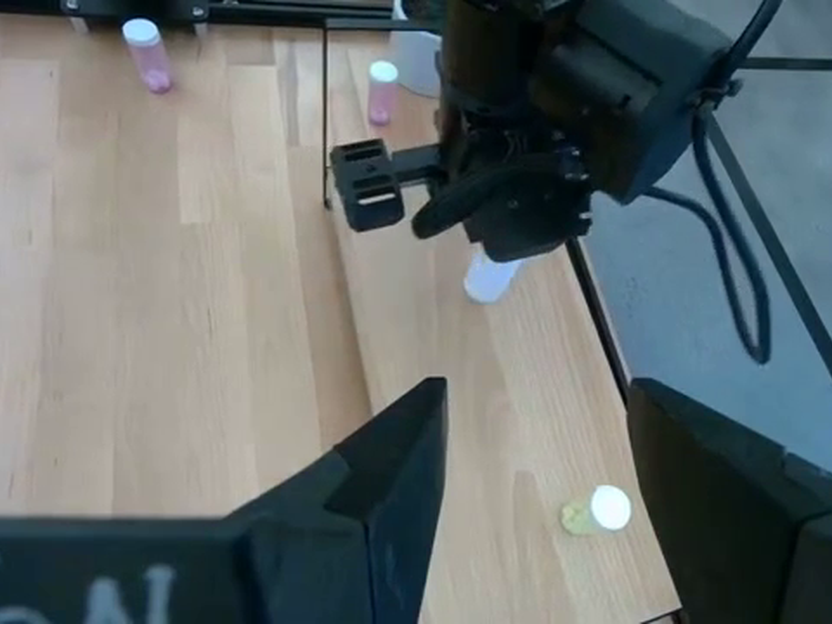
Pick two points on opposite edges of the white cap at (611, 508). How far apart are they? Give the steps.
Real span ≈ 2.6 cm
Opposite edges: (611, 486), (611, 529)
Span in pixels = 529 - 486 = 43 px
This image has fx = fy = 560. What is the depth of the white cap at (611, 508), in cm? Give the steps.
Depth = focal length · real span / span in pixels = 560 · 2.6 / 43 = 33.9 cm
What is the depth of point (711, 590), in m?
0.075
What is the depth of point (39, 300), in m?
0.424
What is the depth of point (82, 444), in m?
0.389
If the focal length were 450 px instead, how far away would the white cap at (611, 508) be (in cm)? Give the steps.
Depth = focal length · real span / span in pixels = 450 · 2.6 / 43 = 27.2 cm
